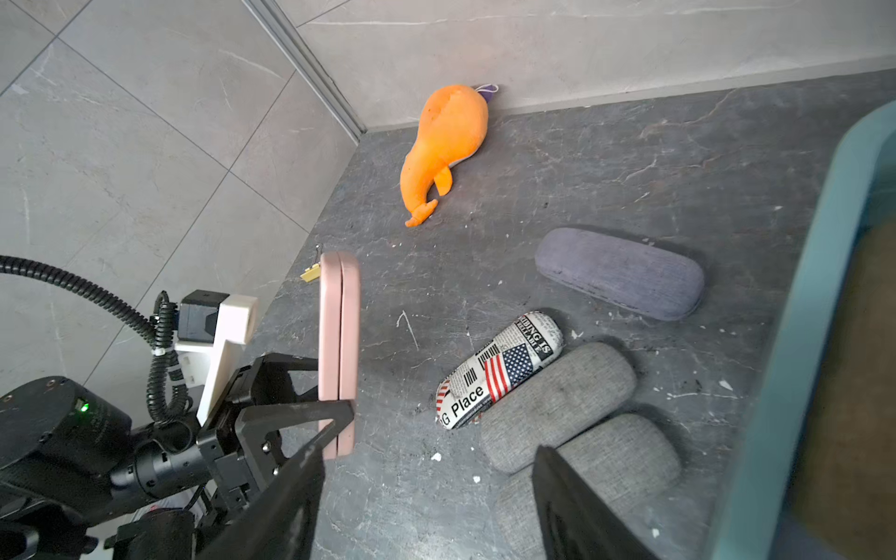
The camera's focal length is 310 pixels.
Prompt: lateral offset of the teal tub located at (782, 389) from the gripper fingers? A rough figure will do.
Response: 0.15 meters to the right

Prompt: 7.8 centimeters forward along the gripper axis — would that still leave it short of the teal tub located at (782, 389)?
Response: no

